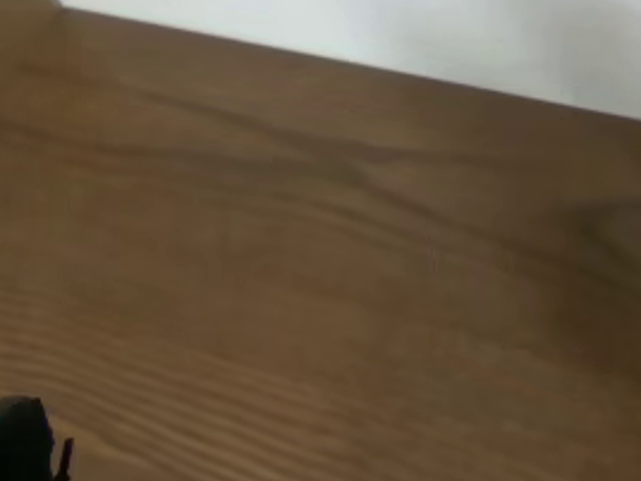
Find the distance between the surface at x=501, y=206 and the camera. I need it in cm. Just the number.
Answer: 57.9
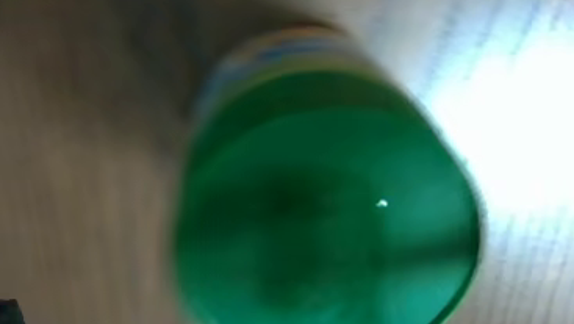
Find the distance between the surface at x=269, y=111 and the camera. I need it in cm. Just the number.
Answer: 9.9
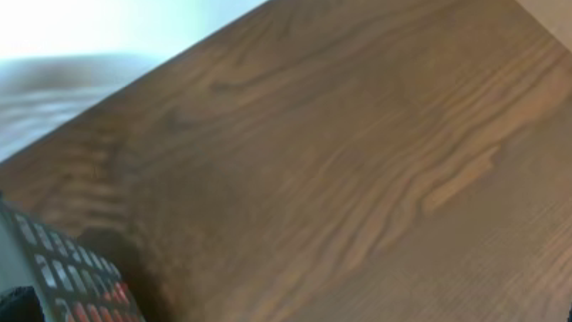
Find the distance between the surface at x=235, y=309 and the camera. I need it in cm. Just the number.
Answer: 50.5
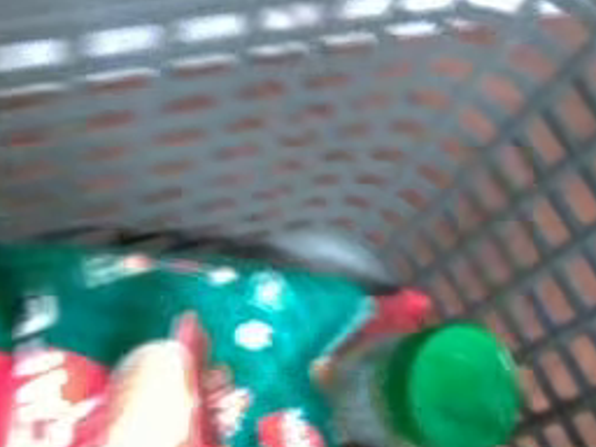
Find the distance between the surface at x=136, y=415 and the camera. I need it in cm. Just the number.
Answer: 28.8
